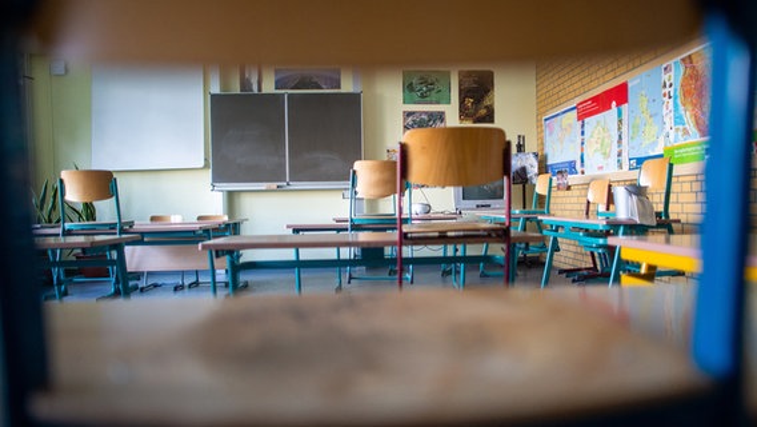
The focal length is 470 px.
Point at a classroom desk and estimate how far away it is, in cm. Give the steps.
Location: (339, 242)
Endpoints: (203, 250), (541, 236)
Span in pixels = sqrt((541 - 203)**2 + (250 - 236)**2) = 338 px
Actual span ~ 128.0 cm
Distance = focal length * actual span / span in pixels = 470 * 128.0 / 338 = 178.0 cm
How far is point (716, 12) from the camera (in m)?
0.729
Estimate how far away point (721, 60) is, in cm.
72.9
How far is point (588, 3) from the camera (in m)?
0.780
